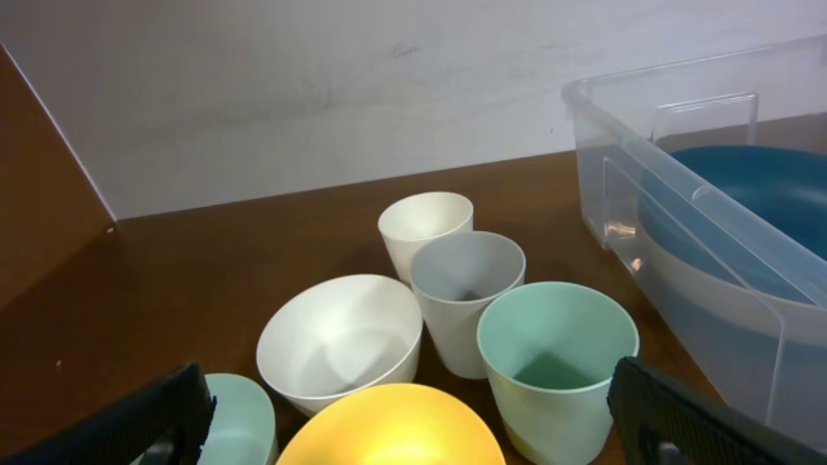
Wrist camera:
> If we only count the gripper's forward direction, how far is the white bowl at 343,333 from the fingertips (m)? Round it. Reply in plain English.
The gripper's remaining advance to be level with the white bowl at 343,333 is 0.21 m.
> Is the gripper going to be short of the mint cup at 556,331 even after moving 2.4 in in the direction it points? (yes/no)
yes
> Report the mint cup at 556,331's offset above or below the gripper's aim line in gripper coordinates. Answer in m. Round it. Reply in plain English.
The TCP, moving up or down in the tool frame to center on the mint cup at 556,331, needs to go 0.09 m down.
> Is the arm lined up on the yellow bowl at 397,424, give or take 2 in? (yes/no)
no
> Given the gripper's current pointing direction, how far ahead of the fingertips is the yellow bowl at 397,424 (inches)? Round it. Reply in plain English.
The fingertips would come level with the yellow bowl at 397,424 after a forward move of 4 in.
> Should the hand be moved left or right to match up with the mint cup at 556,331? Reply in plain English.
To line up with the mint cup at 556,331, the gripper must shift right.
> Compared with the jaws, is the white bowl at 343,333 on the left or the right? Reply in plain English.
With respect to the fingers, the white bowl at 343,333 is located on the left.
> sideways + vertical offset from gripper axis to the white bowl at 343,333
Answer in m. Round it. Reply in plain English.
The sideways and vertical offset from the gripper's axis to the white bowl at 343,333 is 0.06 m to the left and 0.16 m down.
